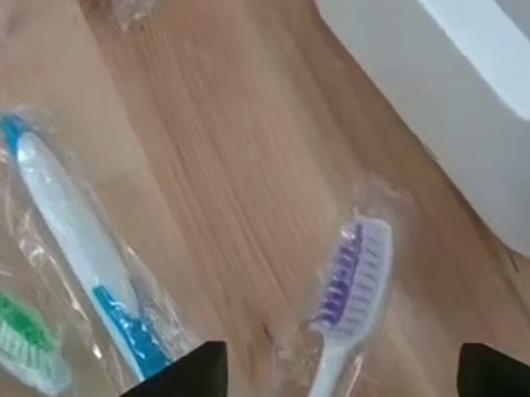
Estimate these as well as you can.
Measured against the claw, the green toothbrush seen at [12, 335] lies left.
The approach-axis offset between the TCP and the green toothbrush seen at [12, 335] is 23 mm.
